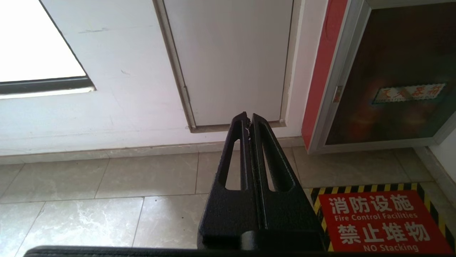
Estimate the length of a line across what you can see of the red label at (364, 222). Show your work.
Physical size: about 51.5 cm
Edges: (326, 222), (434, 222)
Size in pixels = 434 - 326 = 108 px
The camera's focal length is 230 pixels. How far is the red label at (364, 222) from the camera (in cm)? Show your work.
Distance = focal length * physical size / size in pixels = 230 * 51.5 / 108 = 109.7 cm
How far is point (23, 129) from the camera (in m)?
1.375
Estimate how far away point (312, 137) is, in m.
1.188
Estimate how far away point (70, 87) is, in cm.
119.6
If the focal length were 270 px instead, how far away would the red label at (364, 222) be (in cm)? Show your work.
Distance = focal length * physical size / size in pixels = 270 * 51.5 / 108 = 128.8 cm
